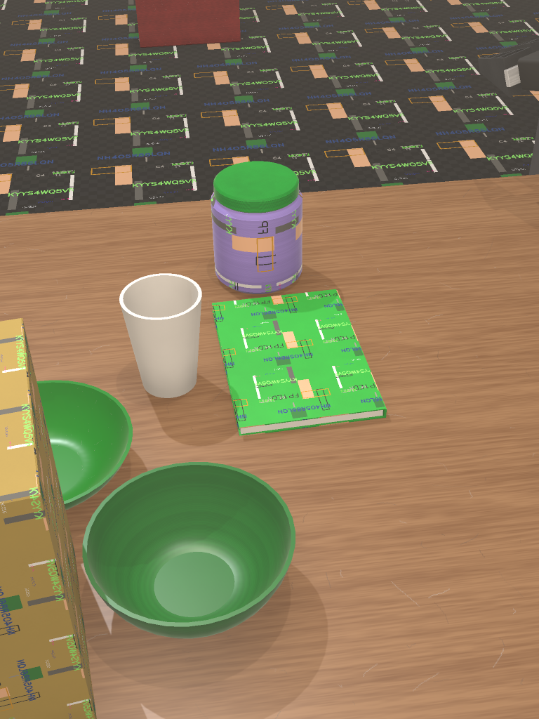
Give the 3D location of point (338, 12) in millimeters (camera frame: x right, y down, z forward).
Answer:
(268, -1344, 3566)

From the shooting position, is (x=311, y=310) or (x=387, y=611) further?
(x=311, y=310)

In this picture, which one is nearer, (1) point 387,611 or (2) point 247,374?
(1) point 387,611

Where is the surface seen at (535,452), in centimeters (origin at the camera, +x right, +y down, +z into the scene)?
(21.3, 7.4, 73.6)

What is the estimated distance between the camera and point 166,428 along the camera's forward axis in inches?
30.14

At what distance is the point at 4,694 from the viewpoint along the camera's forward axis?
507 millimetres

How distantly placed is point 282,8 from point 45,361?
3104mm

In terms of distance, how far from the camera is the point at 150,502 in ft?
2.159

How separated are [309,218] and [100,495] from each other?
1.494 feet

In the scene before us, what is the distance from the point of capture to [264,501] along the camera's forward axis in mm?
644

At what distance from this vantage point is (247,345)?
0.837m

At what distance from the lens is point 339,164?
8.352 feet

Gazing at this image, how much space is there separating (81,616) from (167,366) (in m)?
0.237

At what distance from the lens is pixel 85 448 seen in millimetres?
743

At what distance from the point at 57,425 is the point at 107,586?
19.2cm

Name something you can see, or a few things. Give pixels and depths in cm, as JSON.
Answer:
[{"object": "bowl", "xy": [189, 548], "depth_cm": 65.9}, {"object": "book", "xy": [294, 363], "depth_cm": 81.5}]

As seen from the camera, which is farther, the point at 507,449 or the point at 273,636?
the point at 507,449

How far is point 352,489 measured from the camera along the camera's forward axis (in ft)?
2.321
